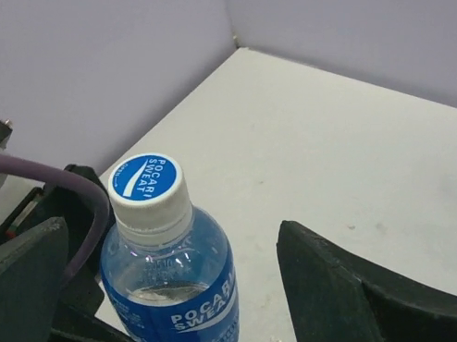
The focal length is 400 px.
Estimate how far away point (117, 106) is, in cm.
78.8
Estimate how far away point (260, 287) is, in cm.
55.9
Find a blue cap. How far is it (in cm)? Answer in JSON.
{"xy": [147, 186], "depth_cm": 15.5}
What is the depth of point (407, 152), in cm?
61.9
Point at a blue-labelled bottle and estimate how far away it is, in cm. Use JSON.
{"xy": [179, 300], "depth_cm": 17.8}
